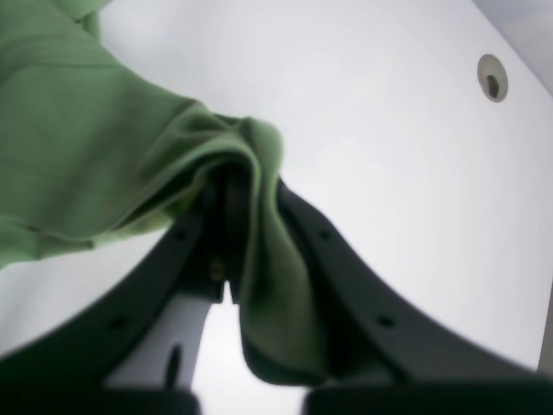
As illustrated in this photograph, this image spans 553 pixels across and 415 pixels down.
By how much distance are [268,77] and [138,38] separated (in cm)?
10.6

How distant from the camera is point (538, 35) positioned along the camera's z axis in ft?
1.819

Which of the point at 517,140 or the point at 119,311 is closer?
the point at 119,311

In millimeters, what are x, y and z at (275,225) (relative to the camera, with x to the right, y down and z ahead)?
(-1, 5, 92)

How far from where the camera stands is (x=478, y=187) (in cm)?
41.7

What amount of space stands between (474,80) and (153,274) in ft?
1.604

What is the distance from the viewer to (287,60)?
290 millimetres

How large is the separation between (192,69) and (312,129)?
0.114m

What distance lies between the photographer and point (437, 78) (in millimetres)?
395

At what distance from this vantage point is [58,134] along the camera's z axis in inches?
5.46

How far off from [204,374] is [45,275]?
12.6 centimetres

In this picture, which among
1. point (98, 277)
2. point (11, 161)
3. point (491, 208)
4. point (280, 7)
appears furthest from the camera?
point (491, 208)

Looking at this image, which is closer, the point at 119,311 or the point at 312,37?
the point at 119,311

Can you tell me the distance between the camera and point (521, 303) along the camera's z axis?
0.446m

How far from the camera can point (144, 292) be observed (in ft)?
0.211

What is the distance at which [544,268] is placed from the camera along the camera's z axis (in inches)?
18.89

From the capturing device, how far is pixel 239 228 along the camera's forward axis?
0.318 ft

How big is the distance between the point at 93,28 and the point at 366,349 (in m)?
0.248

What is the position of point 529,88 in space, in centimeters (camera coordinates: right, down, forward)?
(36.9, -17.4, 50.4)

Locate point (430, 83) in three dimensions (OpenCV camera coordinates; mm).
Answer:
(175, -142, 387)

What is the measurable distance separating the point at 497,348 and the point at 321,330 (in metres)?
0.444

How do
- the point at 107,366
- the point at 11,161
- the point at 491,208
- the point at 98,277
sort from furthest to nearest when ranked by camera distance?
the point at 491,208 > the point at 98,277 > the point at 11,161 > the point at 107,366
